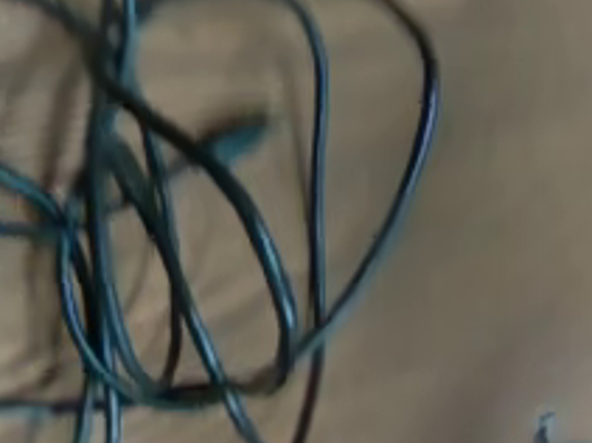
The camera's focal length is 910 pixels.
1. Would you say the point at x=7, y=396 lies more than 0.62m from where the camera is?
No.
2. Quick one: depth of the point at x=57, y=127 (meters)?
I'd estimate 0.284m.
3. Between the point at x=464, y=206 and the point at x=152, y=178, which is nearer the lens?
It's the point at x=152, y=178.
